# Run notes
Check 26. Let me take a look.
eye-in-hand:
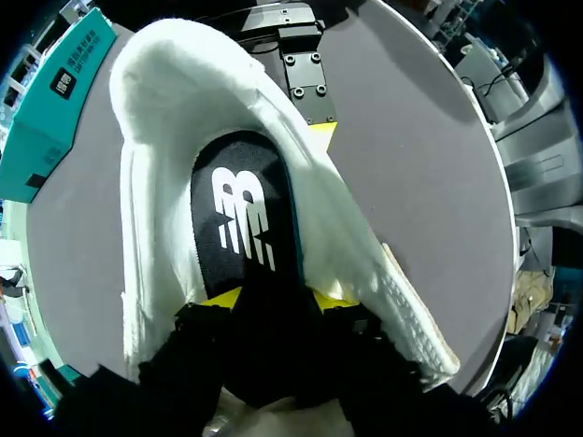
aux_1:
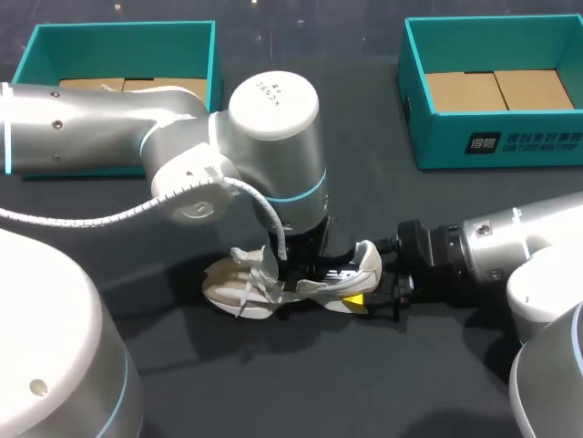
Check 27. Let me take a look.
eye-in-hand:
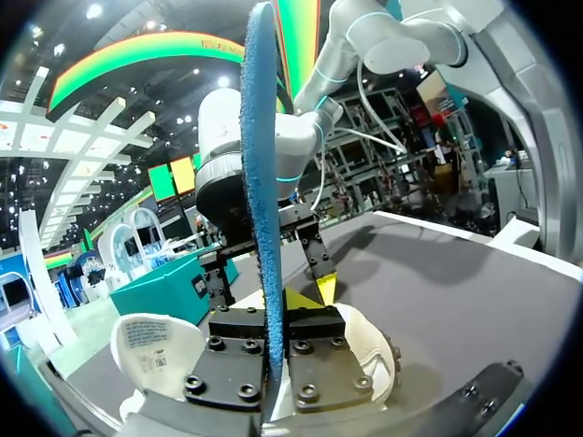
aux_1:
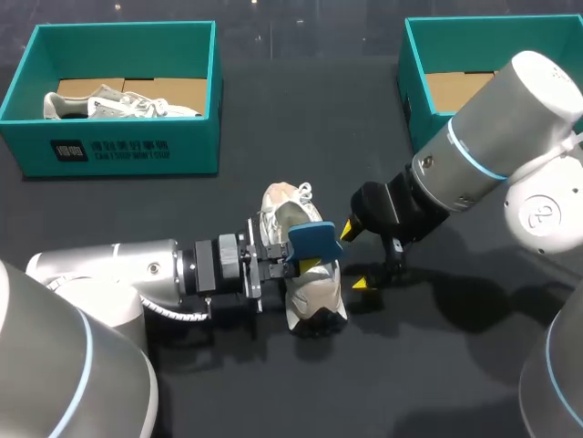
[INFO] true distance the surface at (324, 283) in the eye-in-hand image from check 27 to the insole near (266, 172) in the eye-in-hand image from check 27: 13.8 cm.
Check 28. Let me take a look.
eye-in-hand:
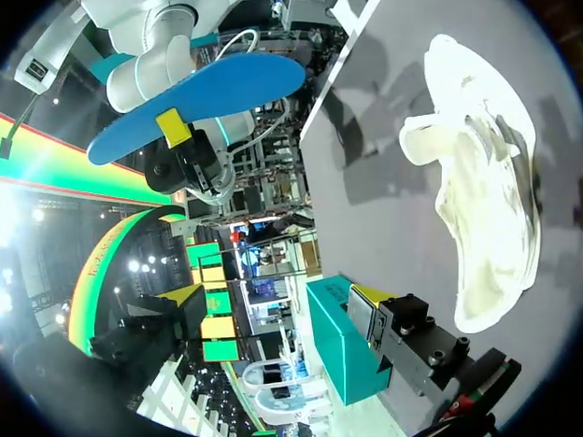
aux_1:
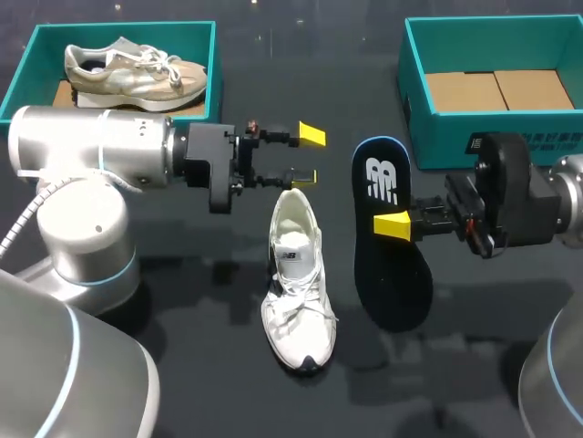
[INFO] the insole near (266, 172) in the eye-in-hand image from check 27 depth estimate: 5.6 cm.
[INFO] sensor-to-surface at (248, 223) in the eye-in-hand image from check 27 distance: 19.7 cm.
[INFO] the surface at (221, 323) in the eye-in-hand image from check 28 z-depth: 477.4 cm.
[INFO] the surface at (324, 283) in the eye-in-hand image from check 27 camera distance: 16.8 cm.
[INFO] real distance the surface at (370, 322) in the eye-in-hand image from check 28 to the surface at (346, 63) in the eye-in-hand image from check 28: 53.2 cm.
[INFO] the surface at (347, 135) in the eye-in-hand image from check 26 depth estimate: 14.9 cm.
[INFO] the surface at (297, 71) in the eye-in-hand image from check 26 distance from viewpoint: 8.3 cm.
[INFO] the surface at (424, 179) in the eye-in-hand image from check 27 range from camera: 228.7 cm.
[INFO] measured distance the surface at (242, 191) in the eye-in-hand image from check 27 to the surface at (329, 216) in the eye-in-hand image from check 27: 234.3 cm.
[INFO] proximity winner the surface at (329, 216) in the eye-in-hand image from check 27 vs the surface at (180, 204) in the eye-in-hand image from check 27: The surface at (329, 216) in the eye-in-hand image from check 27.
